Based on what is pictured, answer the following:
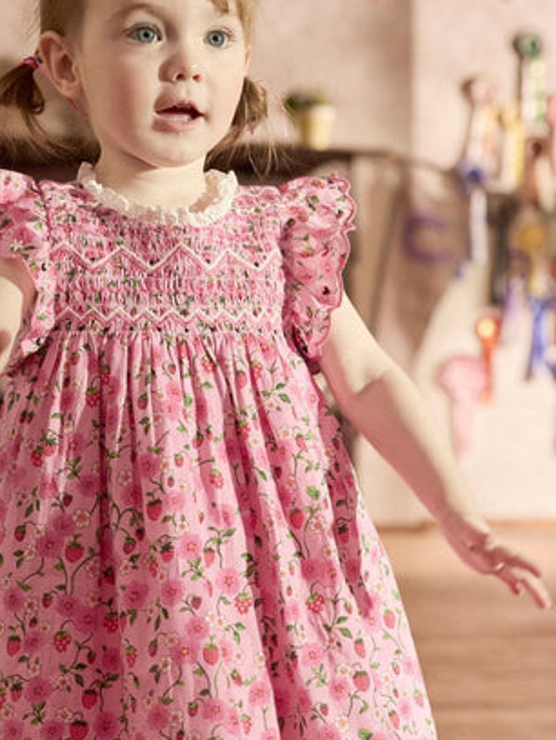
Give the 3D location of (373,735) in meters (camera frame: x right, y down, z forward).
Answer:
(0.08, 0.29, 1.36)

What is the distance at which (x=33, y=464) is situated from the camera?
1.34 m

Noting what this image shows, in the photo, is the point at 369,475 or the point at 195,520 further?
the point at 369,475

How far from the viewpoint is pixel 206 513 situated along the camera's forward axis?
1.32m

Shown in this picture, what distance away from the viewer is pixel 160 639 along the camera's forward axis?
1295mm

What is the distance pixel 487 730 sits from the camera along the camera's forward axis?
294 centimetres

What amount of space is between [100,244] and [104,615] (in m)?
0.30

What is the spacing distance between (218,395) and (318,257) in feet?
0.55

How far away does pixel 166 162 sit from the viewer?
137cm

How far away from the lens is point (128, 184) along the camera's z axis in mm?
1405

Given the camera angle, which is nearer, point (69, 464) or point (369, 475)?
point (69, 464)

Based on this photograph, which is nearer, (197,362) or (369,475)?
(197,362)

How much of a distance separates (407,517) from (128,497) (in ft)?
17.4

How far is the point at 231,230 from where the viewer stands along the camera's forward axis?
1.42 metres

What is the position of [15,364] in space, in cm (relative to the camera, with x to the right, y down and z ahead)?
(-21, 0, 137)

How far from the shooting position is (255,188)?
152cm

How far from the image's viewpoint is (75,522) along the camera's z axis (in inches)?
52.2

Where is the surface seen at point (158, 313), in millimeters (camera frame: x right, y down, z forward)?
(-95, -45, 1371)

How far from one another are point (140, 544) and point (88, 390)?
0.13m

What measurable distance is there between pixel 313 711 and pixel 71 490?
254 millimetres

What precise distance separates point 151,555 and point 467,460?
17.8 feet
